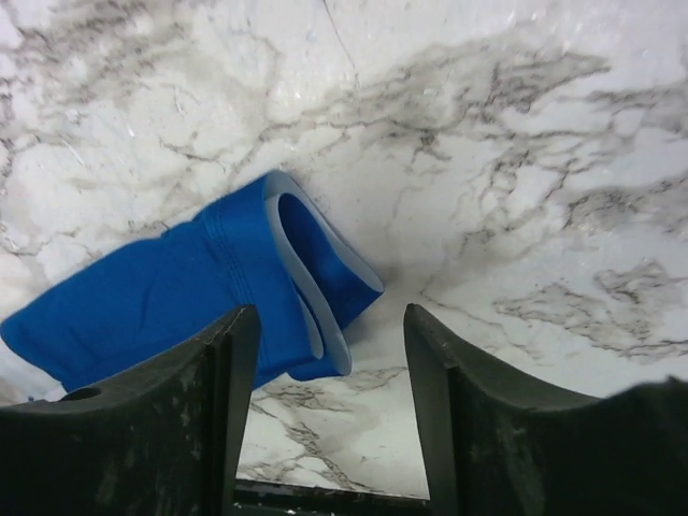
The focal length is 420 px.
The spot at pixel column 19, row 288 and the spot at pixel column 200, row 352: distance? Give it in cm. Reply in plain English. The segment joining the spot at pixel column 19, row 288 and the spot at pixel column 200, row 352 has a length of 21.7 cm.
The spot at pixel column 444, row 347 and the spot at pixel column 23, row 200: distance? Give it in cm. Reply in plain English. The segment joining the spot at pixel column 444, row 347 and the spot at pixel column 23, row 200 has a length of 24.0 cm.
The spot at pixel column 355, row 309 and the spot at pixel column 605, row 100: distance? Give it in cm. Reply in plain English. The segment joining the spot at pixel column 355, row 309 and the spot at pixel column 605, row 100 has a length of 12.5 cm.
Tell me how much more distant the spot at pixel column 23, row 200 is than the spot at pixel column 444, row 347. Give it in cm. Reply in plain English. The range offset of the spot at pixel column 23, row 200 beyond the spot at pixel column 444, row 347 is 12.5 cm.
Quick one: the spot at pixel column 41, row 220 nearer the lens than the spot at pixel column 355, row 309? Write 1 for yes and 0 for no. 0
